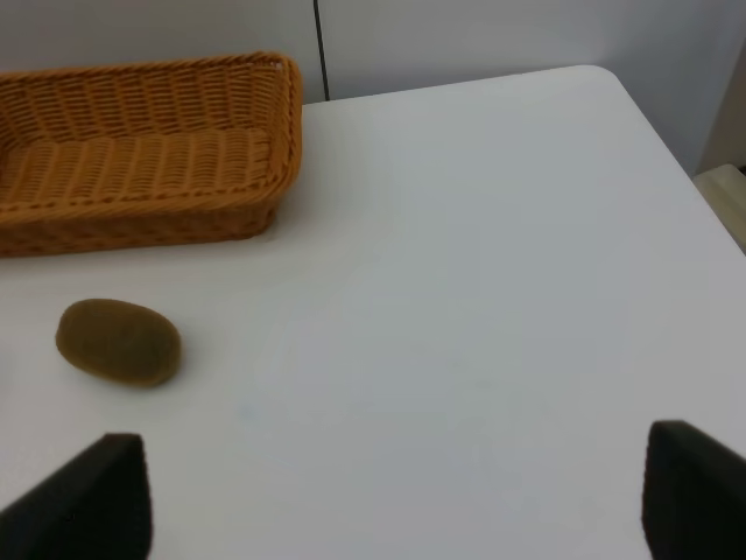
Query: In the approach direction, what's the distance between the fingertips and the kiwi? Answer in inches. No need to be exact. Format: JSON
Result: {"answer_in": 11}
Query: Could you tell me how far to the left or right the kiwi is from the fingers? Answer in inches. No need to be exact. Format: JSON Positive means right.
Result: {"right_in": -6}
